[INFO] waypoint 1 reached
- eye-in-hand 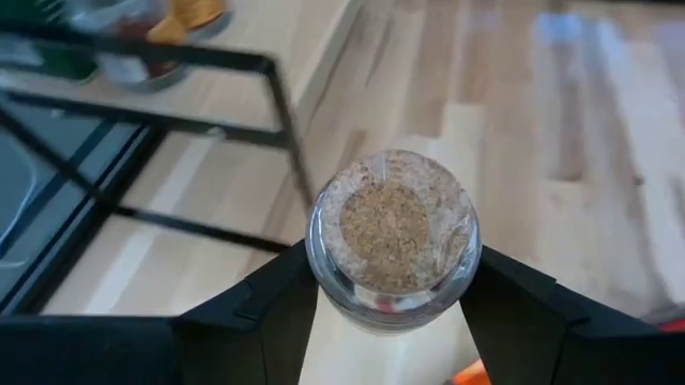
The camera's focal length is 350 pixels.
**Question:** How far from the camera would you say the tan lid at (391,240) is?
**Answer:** 8 cm

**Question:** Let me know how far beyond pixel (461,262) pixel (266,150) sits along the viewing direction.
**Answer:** 26 cm

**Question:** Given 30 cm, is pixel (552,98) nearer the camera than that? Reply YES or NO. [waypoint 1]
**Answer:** NO

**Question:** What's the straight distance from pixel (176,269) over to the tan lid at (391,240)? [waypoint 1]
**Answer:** 25 cm

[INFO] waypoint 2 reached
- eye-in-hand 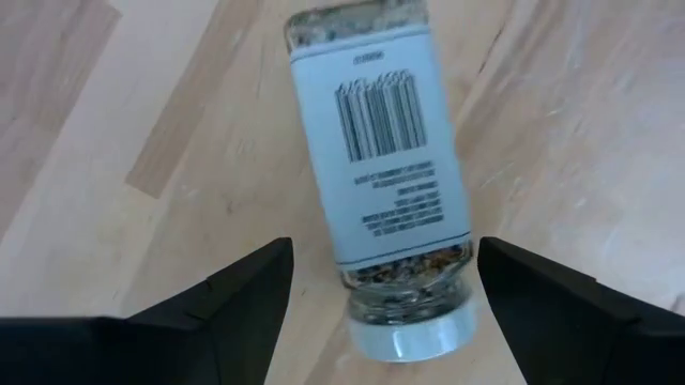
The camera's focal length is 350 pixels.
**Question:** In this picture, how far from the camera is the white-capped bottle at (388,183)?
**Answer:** 10 cm

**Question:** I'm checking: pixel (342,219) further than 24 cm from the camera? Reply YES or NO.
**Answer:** NO

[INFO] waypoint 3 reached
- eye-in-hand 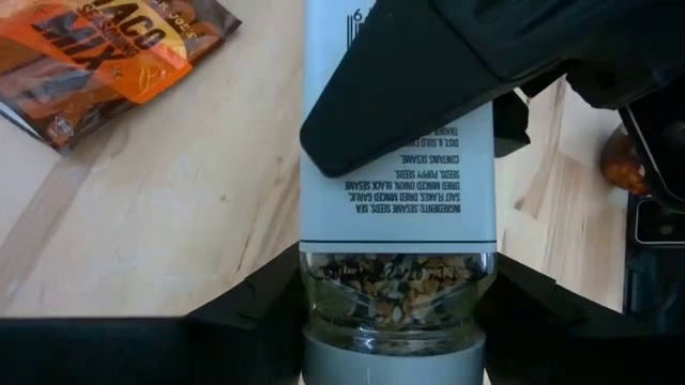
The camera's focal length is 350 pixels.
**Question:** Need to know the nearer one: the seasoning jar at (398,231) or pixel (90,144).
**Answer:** the seasoning jar at (398,231)

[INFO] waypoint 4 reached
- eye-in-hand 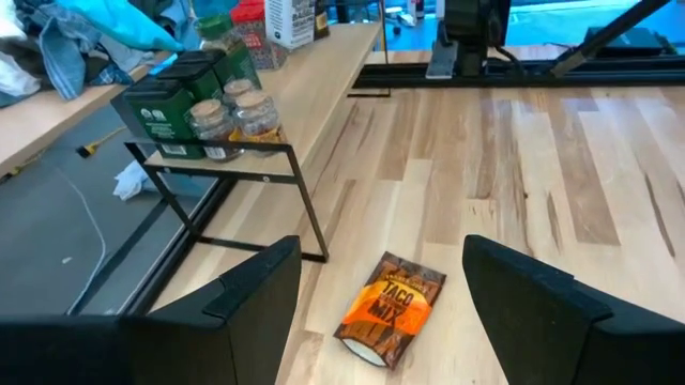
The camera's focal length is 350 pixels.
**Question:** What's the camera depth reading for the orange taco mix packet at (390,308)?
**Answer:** 37 cm

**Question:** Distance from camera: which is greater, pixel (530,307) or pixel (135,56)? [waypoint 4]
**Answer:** pixel (135,56)

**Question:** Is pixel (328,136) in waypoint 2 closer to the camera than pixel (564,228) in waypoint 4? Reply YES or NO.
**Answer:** YES

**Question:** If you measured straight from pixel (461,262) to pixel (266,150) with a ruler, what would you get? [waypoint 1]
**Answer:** 29 cm

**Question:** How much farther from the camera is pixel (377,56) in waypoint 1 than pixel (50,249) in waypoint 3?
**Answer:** 25 cm

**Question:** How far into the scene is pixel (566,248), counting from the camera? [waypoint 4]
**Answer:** 40 cm

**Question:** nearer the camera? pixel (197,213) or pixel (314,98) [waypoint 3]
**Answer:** pixel (314,98)

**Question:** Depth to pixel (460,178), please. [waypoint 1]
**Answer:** 31 cm

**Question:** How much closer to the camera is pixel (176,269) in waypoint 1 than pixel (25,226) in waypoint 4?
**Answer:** 159 cm

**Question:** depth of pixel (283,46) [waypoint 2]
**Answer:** 14 cm

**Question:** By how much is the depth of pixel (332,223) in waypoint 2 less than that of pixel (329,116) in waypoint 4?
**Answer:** 31 cm

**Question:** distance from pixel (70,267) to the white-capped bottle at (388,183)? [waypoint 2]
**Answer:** 13 cm

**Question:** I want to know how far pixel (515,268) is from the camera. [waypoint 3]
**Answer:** 8 cm

